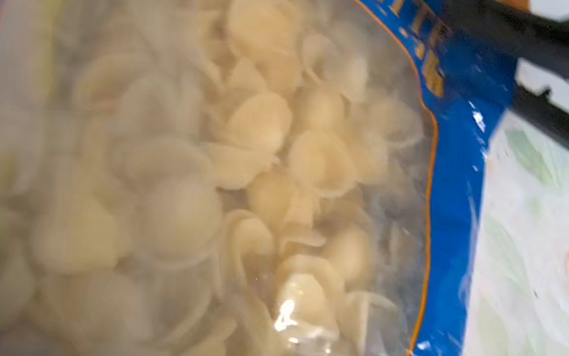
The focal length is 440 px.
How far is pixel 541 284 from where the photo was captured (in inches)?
9.87

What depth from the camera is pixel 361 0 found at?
0.153m

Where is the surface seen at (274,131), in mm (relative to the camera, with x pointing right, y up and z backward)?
(-2, 12, -134)

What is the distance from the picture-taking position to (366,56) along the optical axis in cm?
15.1

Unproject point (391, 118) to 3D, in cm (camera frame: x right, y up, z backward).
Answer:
(3.8, 1.8, -15.2)

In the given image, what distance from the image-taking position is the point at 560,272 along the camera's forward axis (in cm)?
26.3

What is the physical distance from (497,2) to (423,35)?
0.092ft

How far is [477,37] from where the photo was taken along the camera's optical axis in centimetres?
13.4

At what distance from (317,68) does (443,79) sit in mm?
45

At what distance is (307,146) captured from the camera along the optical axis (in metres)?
0.136

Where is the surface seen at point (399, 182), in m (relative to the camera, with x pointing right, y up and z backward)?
(0.040, -0.002, -0.147)

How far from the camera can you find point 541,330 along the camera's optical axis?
0.238m

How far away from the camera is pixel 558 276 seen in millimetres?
261

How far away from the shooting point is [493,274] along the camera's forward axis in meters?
0.232
